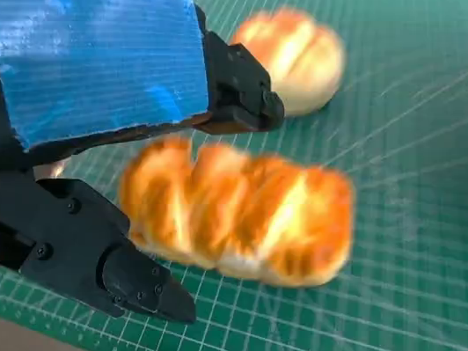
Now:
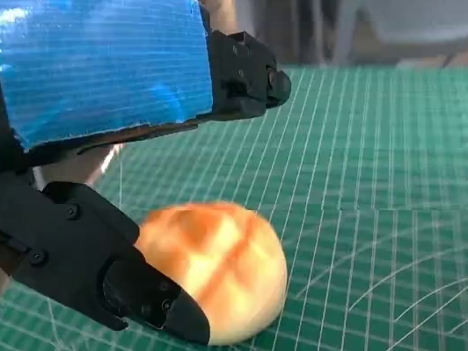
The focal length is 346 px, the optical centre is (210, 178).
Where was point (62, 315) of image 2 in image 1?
hidden
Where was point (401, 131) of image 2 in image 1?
out of view
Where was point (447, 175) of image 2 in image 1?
[445, 18]
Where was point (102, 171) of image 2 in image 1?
hidden
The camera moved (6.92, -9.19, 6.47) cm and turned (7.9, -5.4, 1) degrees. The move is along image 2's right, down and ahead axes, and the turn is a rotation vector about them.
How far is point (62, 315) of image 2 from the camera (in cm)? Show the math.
Same point in image 1: hidden, so can't triangulate
Depth by eye ≈ 19.2 cm
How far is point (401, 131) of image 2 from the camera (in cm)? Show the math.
Same point in image 1: out of view, so can't triangulate
Depth by eye ≈ 23.7 cm
